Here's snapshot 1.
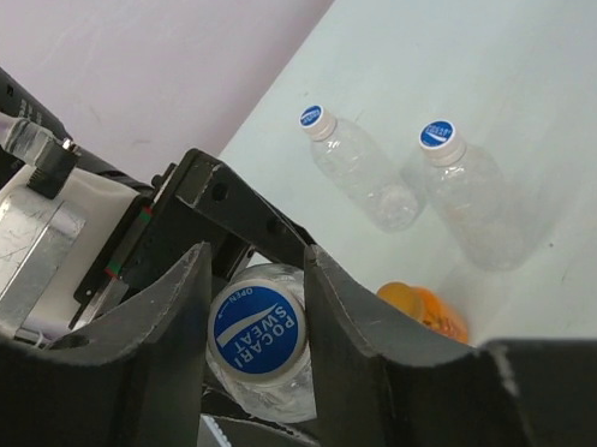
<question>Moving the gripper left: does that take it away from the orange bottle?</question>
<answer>yes</answer>
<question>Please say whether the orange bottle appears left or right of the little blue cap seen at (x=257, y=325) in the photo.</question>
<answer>right</answer>
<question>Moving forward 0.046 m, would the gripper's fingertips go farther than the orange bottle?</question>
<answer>no</answer>
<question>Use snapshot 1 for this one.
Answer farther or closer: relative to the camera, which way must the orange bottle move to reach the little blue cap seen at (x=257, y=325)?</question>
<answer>closer</answer>
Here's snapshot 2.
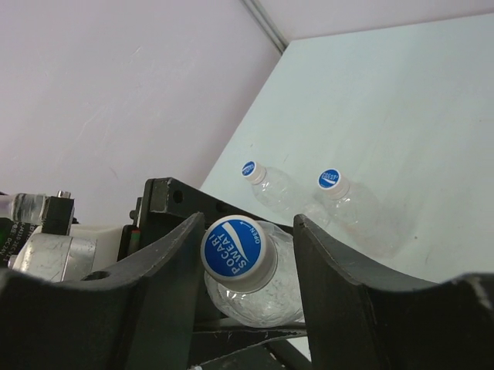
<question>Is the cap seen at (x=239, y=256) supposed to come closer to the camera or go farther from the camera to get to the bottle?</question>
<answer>farther</answer>
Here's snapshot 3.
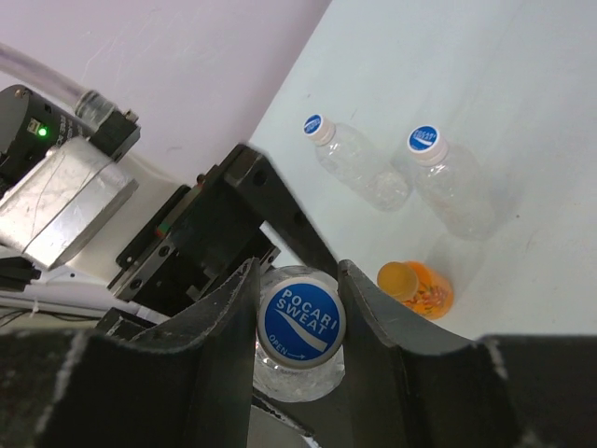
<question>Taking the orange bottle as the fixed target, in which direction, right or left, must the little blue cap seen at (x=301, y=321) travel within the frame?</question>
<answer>right</answer>
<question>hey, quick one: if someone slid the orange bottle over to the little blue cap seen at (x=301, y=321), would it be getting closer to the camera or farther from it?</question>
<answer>closer</answer>
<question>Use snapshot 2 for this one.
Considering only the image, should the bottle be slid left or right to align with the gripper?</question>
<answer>left</answer>
